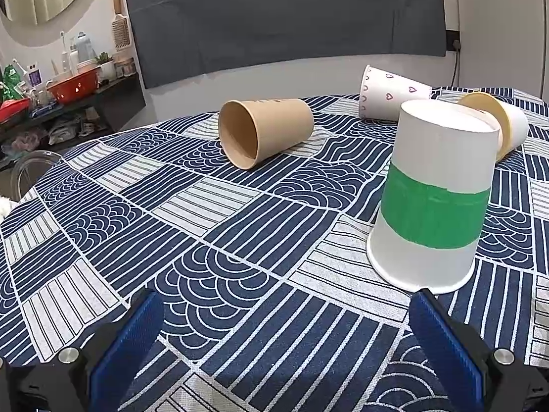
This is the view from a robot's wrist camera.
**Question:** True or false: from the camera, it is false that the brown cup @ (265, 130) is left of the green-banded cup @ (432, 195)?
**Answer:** false

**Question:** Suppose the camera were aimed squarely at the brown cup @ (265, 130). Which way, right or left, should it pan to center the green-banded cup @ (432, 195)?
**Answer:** right

